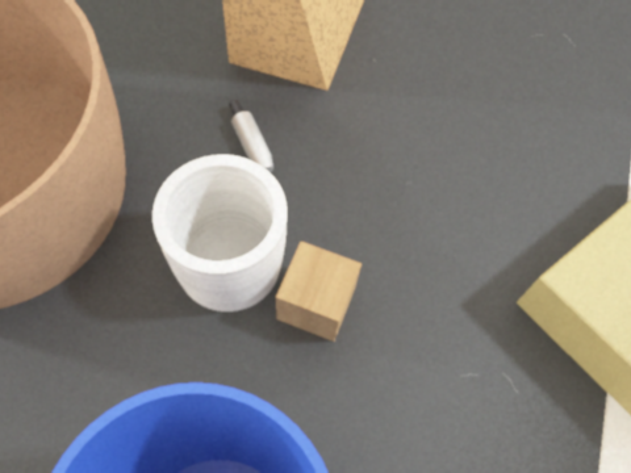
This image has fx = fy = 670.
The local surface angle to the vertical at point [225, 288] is 2 deg.
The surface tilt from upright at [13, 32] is 4 deg.
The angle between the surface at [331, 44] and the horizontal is 74 deg.
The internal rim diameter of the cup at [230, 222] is 4.2 centimetres.
